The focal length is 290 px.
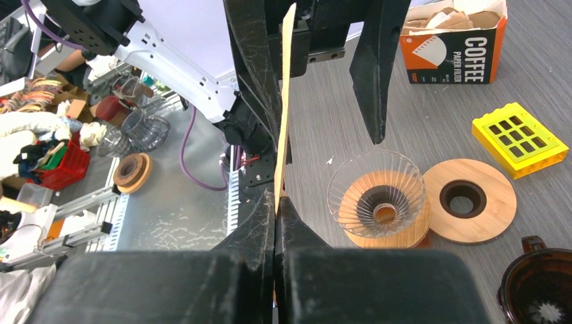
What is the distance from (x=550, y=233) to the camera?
1.194 ft

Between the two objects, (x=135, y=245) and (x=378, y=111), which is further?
(x=135, y=245)

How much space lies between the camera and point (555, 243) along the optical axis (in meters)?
0.358

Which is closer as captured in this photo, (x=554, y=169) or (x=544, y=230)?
(x=544, y=230)

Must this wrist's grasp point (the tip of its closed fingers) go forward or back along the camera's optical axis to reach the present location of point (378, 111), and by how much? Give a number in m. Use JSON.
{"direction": "forward", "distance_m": 0.071}

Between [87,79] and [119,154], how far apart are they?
80.3 cm

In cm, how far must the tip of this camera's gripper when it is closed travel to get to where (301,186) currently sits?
42.1

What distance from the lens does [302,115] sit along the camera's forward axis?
0.658 metres

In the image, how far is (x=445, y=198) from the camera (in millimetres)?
417

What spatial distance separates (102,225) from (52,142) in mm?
2464

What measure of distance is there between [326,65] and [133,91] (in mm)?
543

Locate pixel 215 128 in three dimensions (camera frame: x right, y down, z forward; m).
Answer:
(-0.178, -0.099, 0.779)

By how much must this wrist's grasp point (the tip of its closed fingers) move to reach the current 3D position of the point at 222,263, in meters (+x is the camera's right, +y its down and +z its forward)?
(-0.004, -0.006, -0.114)

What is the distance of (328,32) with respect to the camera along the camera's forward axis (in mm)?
229

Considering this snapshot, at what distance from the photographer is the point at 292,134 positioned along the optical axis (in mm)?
643

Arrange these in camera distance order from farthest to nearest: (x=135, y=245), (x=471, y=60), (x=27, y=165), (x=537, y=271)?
(x=27, y=165)
(x=135, y=245)
(x=471, y=60)
(x=537, y=271)

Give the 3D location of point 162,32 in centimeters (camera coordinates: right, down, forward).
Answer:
(-30.7, -34.3, 74.4)

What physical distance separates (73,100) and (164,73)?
10.787 ft

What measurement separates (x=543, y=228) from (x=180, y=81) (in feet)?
1.839

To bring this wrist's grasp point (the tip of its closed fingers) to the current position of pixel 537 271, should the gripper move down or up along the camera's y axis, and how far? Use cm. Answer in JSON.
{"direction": "down", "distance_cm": 9.6}

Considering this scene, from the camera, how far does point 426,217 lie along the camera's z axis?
0.308 m

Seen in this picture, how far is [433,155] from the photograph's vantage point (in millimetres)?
479

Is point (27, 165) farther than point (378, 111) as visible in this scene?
Yes

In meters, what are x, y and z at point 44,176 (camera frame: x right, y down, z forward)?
(-2.110, 0.096, 2.555)

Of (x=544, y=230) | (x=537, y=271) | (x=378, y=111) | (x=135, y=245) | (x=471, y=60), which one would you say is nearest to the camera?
(x=378, y=111)

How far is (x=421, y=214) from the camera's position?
12.24 inches

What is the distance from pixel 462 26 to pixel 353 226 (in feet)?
1.110
